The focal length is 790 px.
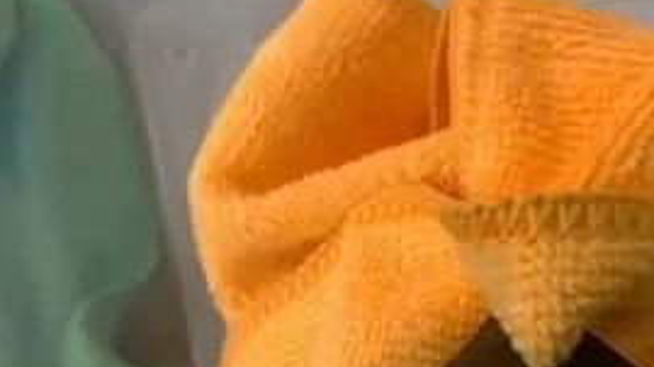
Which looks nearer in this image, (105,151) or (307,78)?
(307,78)

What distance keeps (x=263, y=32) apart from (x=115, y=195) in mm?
51

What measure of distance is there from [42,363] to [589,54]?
0.129 m

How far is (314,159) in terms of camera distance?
0.441 ft

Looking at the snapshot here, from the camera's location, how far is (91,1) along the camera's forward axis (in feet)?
0.641

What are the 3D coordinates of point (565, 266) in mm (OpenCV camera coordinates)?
(27, 9, 87)

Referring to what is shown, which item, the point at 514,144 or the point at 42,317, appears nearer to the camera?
the point at 514,144

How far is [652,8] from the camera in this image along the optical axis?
0.553 feet

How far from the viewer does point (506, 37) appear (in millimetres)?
113

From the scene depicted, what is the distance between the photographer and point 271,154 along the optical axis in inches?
5.31

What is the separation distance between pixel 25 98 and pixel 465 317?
119mm

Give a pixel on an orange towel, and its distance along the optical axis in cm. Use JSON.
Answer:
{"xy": [606, 215], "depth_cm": 8.7}

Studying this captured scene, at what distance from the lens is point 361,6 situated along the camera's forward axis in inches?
5.40

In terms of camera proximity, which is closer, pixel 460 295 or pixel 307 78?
pixel 460 295

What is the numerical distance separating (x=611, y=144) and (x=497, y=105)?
0.018 m

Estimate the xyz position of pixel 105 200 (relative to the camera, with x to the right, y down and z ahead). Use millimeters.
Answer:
(-49, 4, 190)

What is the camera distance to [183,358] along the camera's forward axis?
0.196 m

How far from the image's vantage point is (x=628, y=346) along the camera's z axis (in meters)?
0.095
